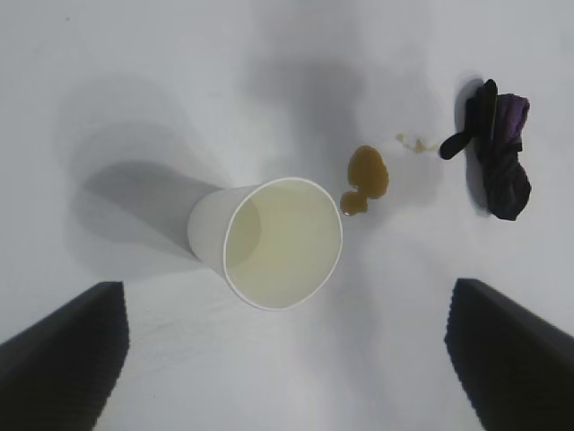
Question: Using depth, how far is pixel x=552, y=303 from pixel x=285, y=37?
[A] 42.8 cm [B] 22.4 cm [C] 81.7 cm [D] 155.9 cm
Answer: A

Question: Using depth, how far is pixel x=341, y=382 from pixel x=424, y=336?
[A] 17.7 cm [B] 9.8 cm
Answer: B

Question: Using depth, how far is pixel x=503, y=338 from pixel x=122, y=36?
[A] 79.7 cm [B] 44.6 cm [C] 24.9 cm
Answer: C

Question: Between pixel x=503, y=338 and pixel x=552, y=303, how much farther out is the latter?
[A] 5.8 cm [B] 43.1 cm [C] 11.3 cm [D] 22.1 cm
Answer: B

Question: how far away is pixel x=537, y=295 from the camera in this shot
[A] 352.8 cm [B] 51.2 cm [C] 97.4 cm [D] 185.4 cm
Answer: B

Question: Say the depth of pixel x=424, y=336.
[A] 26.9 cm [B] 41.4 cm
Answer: B

